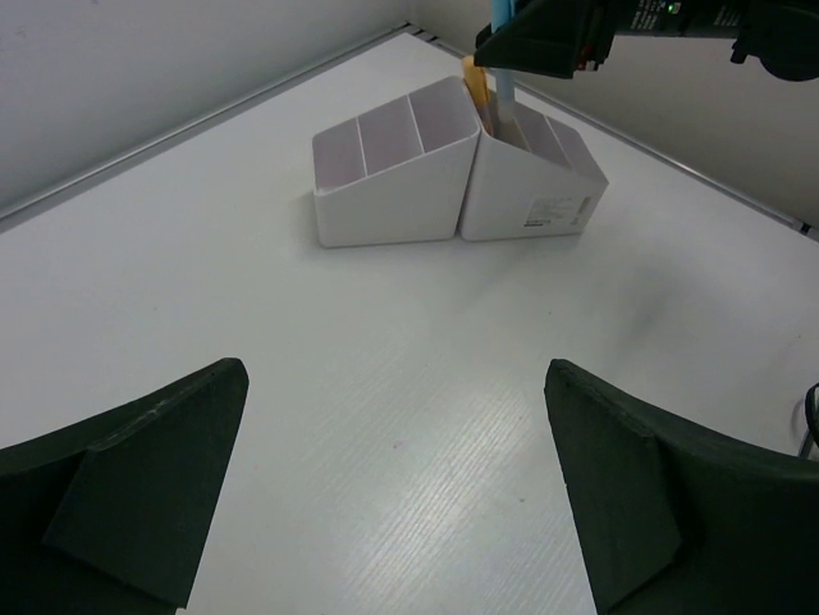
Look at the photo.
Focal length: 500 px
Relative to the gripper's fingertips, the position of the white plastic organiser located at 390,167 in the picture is higher.
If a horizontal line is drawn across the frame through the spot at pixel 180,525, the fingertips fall above it.
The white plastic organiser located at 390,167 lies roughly 32.2 cm from the fingertips.
